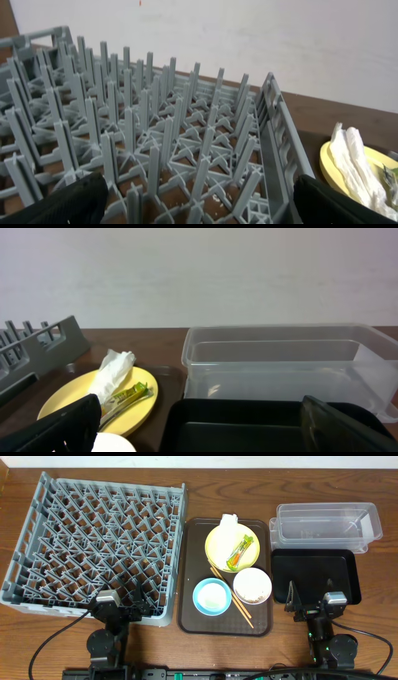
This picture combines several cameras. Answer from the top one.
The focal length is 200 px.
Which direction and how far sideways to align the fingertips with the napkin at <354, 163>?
27.3 cm to the right
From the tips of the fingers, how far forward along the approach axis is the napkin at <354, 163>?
20.9 cm
